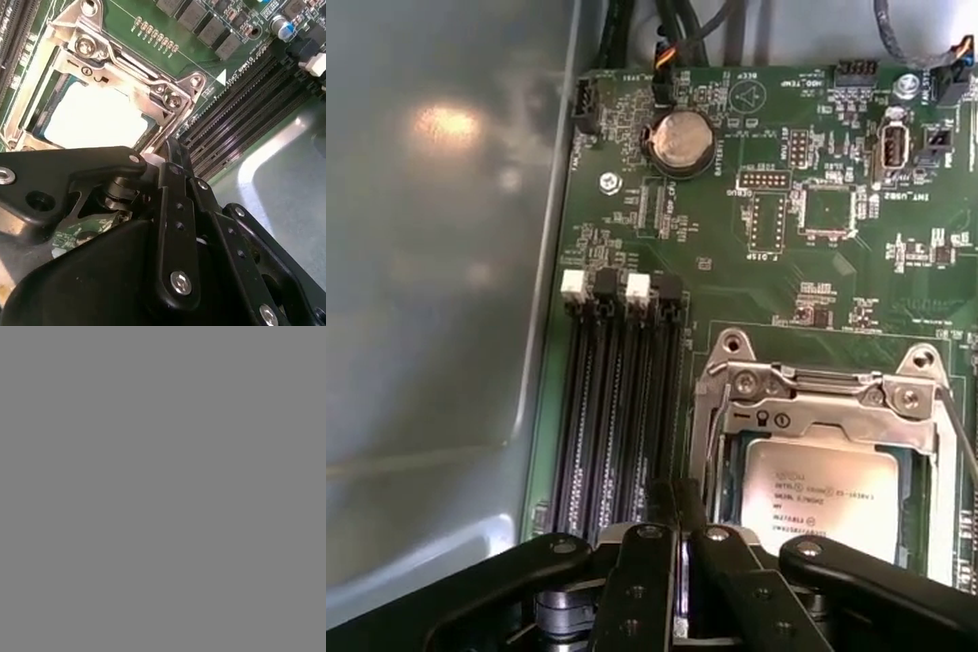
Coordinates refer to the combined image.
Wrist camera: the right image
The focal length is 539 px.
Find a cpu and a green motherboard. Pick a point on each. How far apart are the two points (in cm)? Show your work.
Cpu: at (818, 492), depth ≈ 15.1 cm
Green motherboard: at (834, 233), depth ≈ 16.8 cm
Gap in the image plane ≈ 7.7 cm
Depth gap = 16.8 - 15.1 = 1.7 cm
Straight-line distance = √(gap in the image plane² + depth gap²) = √(7.7² + 1.7²) = 7.9 cm
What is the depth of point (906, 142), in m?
0.15
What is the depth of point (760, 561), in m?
0.11
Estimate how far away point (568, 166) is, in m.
0.19
